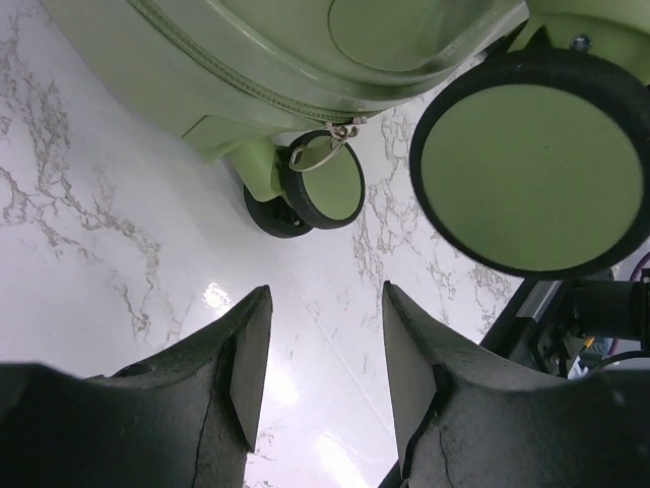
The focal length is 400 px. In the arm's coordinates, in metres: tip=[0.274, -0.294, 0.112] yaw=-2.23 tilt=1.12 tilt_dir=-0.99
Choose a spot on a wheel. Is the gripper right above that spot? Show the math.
Wheel: at (326, 193)
Going straight down, the gripper lands at: (233, 298)
Offset right in the image ≈ 0.030 m
Offset up in the image ≈ 0.054 m
Image right, in the arm's axes = (cos(yaw), sin(yaw)) = (cos(-2.23), sin(-2.23)) = (-0.612, -0.790)
Image up, in the arm's axes = (-sin(yaw), cos(yaw)) = (0.790, -0.612)
Move = offset right × image right + offset up × image up = 0.030 × (-0.612, -0.790) + 0.054 × (0.790, -0.612) = (0.024, -0.057) m
Target = tip + move = (0.274, -0.294) + (0.024, -0.057) = (0.298, -0.351) m
Distance to move = √(0.024² + (-0.057)²) = 0.062 m
Lined up (within 0.02 m)? 0.062 ≥ 0.02, so no
